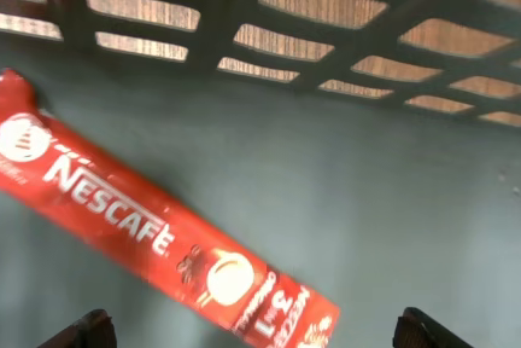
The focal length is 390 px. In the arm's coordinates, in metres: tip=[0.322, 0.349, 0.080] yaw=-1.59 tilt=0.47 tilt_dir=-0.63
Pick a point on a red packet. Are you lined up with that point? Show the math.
Red packet: pixel (4, 141)
Spot straight below the gripper: (210, 264)
Error right in the picture ≈ -0.072 m
Error up in the picture ≈ 0.047 m
Picture right, in the arm's axes = (cos(yaw), sin(yaw)) = (cos(-1.59), sin(-1.59)) = (-0.019, -1.000)
Picture up, in the arm's axes = (-sin(yaw), cos(yaw)) = (1.000, -0.019)
Move = error right × picture right + error up × picture up = -0.072 × (-0.019, -1.000) + 0.047 × (1.000, -0.019) = (0.048, 0.071) m
Target = tip + move = (0.322, 0.349) + (0.048, 0.071) = (0.370, 0.420) m
Length of the move = √(0.048² + 0.071²) = 0.086 m
Lined up (within 0.02 m)? 0.086 ≥ 0.02, so no
